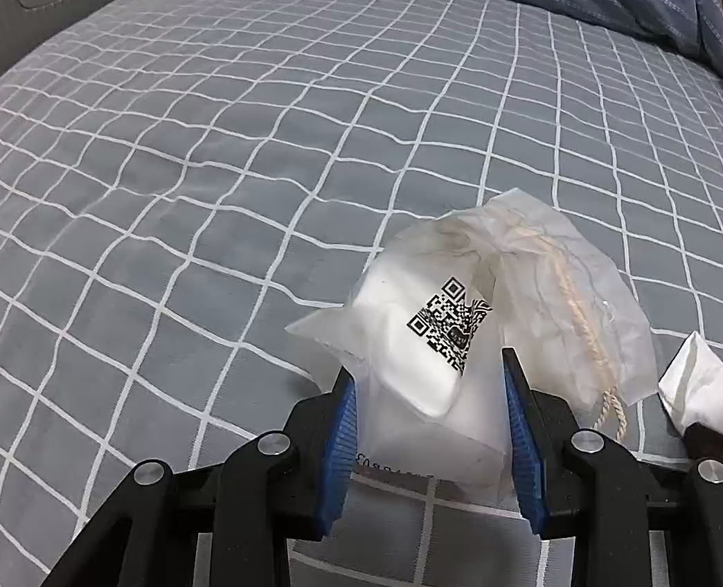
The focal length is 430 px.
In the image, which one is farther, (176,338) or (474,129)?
(474,129)

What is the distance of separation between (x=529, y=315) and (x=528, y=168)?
0.18m

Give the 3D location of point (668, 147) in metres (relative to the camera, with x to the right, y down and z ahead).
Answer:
(0.288, -0.137, 0.310)

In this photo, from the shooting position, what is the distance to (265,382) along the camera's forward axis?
0.572 ft

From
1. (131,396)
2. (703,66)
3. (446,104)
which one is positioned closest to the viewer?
(131,396)

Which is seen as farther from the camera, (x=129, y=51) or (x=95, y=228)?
(x=129, y=51)

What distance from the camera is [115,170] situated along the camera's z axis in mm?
254

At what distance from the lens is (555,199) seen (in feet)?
0.81

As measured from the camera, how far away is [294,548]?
0.13 m

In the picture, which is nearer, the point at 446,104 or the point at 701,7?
the point at 446,104

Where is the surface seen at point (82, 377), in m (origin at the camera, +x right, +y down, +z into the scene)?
(-0.136, 0.042, 0.171)

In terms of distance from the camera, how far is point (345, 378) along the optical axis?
105 mm

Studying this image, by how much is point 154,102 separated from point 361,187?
0.21 m

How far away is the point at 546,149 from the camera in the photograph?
0.28 meters

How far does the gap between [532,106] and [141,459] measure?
0.37 m

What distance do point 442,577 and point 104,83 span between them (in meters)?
0.46

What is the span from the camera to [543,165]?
0.878 ft

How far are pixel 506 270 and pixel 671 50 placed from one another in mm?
723

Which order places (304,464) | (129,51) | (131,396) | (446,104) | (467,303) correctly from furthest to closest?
(129,51) > (446,104) > (131,396) > (467,303) > (304,464)

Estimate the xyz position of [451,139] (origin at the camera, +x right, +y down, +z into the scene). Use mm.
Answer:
(61, -107, 278)

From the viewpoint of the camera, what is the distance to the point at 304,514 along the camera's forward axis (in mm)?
66

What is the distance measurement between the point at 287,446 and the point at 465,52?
428 mm

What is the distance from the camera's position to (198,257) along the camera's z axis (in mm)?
213
